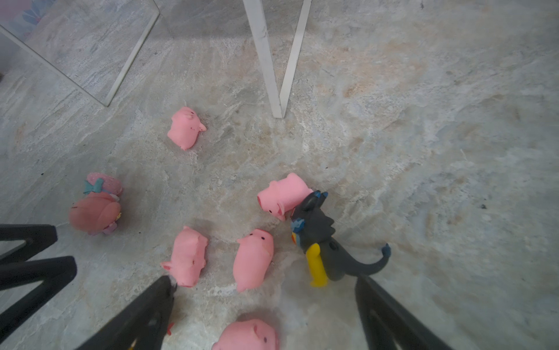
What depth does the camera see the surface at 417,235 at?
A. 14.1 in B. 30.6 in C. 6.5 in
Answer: C.
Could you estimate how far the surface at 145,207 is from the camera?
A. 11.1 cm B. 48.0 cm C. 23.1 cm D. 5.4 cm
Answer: C.
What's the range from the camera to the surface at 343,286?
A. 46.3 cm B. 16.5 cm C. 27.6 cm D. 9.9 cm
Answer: B.
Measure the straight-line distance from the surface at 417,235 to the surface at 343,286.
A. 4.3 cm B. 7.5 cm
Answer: B.
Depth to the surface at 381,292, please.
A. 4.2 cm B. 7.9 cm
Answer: B.
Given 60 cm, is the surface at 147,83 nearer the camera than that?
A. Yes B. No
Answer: A.
